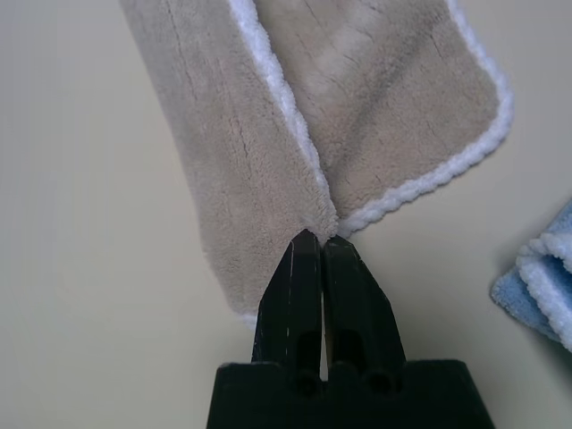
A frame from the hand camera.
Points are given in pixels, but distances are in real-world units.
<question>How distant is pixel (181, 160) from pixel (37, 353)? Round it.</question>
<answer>Looks like 4 inches.</answer>
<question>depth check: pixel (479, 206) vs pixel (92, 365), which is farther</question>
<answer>My answer is pixel (479, 206).</answer>
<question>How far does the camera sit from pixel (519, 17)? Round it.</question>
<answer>Around 8 inches.</answer>
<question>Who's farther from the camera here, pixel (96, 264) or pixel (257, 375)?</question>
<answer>Pixel (96, 264) lies farther out.</answer>
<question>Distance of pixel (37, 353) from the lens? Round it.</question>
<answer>That's 6 inches.</answer>
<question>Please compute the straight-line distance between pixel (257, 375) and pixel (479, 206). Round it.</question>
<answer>Around 6 inches.</answer>
